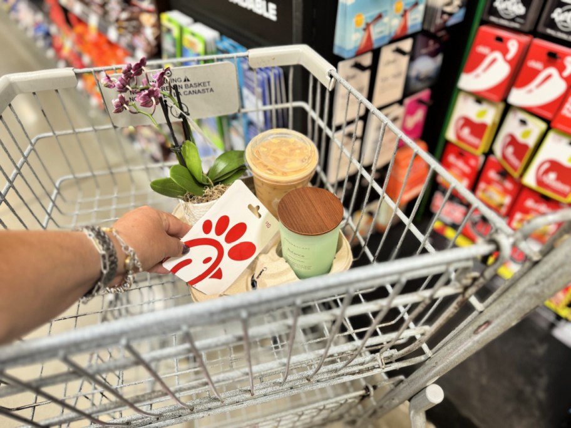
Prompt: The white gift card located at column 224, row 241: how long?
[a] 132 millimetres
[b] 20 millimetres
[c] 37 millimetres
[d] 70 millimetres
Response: a

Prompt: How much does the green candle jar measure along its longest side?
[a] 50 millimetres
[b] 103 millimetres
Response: b

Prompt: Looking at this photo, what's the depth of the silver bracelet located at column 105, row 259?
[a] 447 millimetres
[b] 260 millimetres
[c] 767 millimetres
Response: a

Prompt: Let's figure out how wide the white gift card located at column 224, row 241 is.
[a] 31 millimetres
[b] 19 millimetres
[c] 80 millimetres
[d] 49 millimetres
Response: c

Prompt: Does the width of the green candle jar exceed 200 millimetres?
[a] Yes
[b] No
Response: b

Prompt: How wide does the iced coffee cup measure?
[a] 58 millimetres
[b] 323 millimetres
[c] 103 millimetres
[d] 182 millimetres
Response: c

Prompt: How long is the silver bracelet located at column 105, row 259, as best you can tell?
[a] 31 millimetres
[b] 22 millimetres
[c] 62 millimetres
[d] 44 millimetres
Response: c

